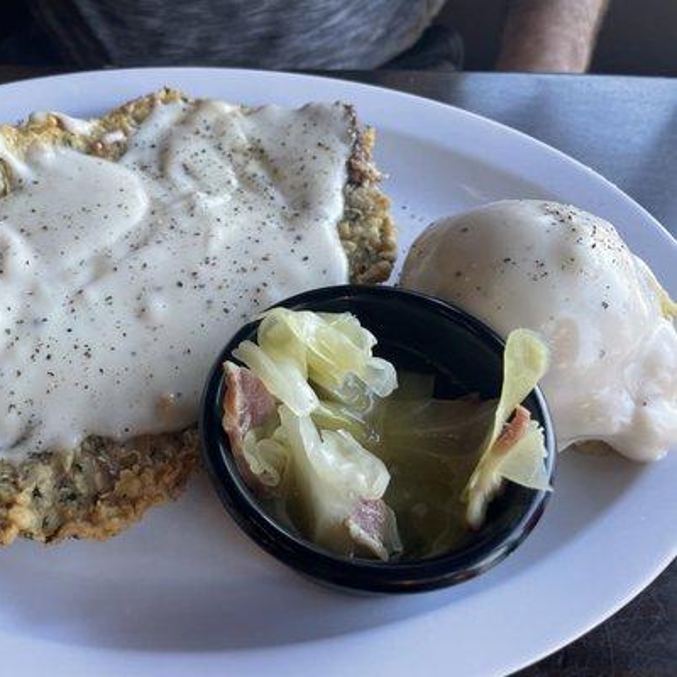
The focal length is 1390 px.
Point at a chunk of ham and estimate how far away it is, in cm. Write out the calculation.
Location: (244, 415)
Edges: (242, 368), (254, 491)
Apparent size = sqrt((254 - 242)^2 + (491 - 368)^2) = 124 px
Real size: about 3.1 cm
Depth = focal length * real size / apparent size = 1390 * 3.1 / 124 = 34.8 cm
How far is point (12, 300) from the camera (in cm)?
38.1
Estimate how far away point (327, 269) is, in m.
0.400
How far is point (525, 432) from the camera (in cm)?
33.4
